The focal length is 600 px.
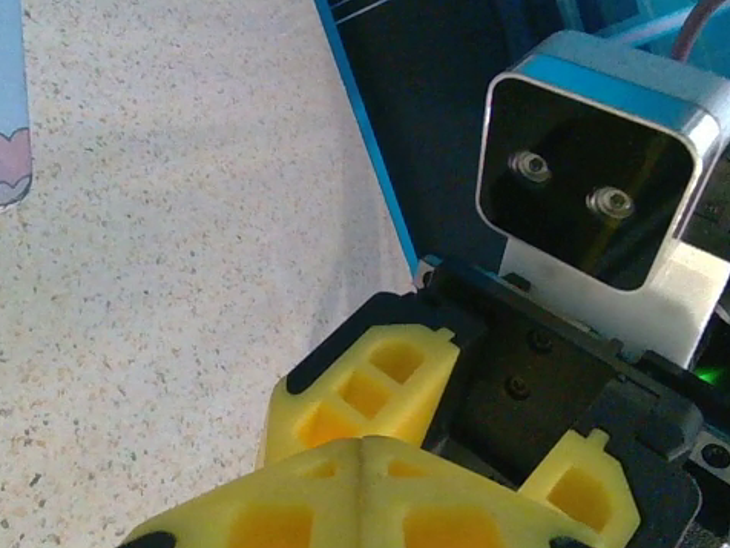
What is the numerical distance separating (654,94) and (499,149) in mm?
33

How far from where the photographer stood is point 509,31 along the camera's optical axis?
0.626m

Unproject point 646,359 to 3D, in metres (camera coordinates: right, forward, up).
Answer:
(0.069, 0.147, -0.021)

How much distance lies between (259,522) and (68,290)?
22.4cm

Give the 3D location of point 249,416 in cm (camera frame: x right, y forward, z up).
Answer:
(-6.8, 35.2, -8.3)

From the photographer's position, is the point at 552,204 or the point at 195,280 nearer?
the point at 552,204

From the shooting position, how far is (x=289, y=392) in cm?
12.8

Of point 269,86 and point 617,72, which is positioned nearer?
point 617,72

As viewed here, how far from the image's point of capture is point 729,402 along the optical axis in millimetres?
141

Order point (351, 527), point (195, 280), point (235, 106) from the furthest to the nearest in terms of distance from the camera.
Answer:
point (235, 106), point (195, 280), point (351, 527)

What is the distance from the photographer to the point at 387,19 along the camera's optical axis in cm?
66.5

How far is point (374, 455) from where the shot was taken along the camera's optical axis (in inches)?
3.27

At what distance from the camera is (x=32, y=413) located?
232mm

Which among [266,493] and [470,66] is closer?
[266,493]

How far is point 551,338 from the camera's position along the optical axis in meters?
0.145

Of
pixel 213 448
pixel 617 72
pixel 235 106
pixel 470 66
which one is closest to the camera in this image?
pixel 617 72

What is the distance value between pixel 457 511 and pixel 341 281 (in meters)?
0.436

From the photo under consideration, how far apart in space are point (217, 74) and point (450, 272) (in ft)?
1.044

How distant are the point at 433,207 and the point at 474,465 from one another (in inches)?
22.02

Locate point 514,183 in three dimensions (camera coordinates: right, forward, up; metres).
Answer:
(0.034, 0.135, 0.020)

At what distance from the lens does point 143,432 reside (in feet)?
0.917

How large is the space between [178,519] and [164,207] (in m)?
0.286

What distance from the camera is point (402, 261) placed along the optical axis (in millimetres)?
655
